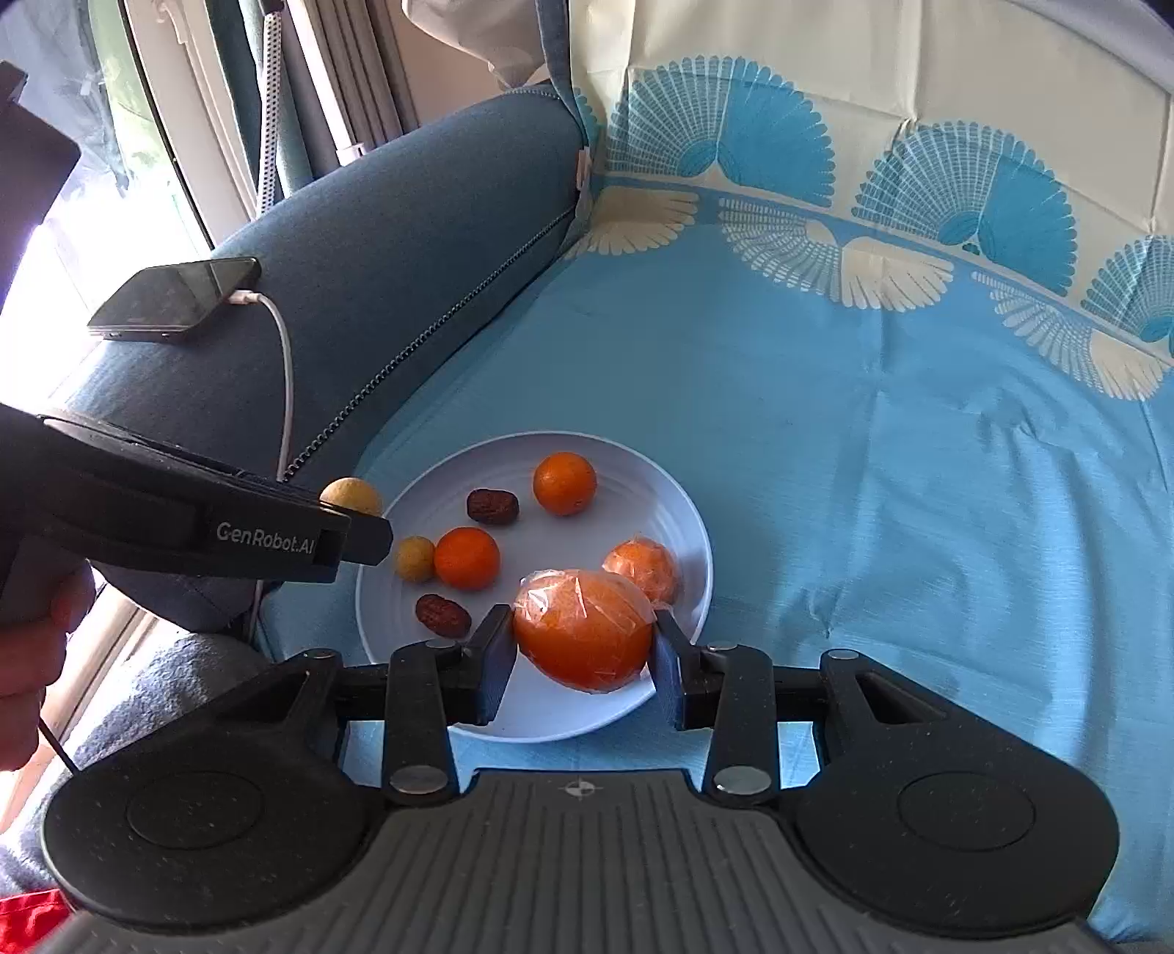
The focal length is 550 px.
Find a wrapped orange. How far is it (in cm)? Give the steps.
Location: (584, 630)
Edge pixels: (584, 569), (584, 692)
Apparent size = 692 − 569 = 123 px
Actual size ≈ 3.1 cm
Distance = focal length × actual size / apparent size = 550 × 3.1 / 123 = 13.9 cm
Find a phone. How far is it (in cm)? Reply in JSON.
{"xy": [177, 301], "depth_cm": 28.1}
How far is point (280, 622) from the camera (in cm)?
29.8
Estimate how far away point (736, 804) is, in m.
0.055
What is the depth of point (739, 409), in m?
0.391
